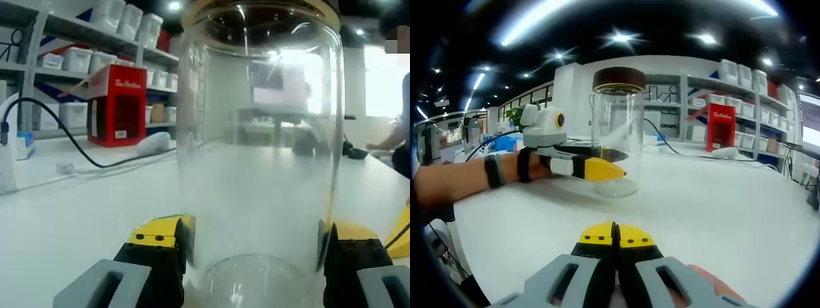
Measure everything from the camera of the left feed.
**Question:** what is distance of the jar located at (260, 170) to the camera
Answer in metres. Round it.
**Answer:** About 0.07 m

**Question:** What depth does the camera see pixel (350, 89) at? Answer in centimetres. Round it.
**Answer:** About 329 cm

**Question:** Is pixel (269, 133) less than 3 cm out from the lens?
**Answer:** No

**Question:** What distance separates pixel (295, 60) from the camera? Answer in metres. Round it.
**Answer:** About 0.06 m

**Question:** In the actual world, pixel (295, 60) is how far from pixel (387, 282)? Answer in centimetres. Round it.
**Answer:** About 9 cm

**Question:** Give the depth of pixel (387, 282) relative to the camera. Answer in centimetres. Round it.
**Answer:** About 4 cm

